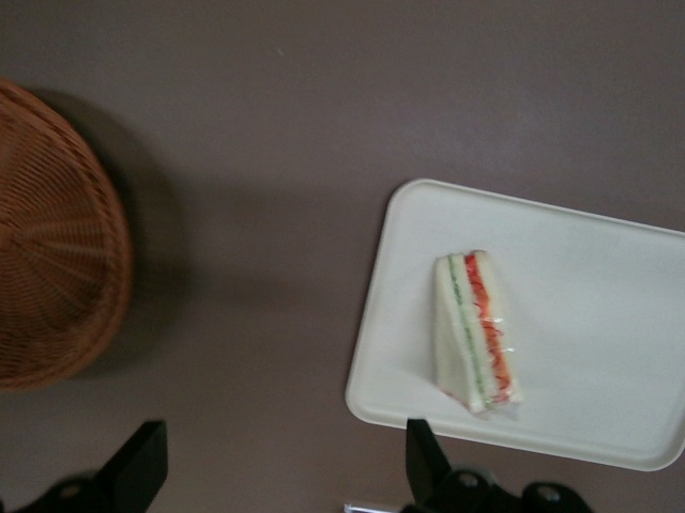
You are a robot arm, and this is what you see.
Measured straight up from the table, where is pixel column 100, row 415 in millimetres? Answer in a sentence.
Measured up from the table, pixel column 100, row 415 is at 0 mm.
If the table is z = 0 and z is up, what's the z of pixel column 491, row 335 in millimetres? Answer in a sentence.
Measured up from the table, pixel column 491, row 335 is at 60 mm.
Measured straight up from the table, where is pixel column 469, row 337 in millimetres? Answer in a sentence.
Measured up from the table, pixel column 469, row 337 is at 57 mm.
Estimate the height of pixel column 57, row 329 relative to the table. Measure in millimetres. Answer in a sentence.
Relative to the table, the height of pixel column 57, row 329 is 20 mm.
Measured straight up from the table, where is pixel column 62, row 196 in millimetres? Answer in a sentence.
Pixel column 62, row 196 is 16 mm above the table.
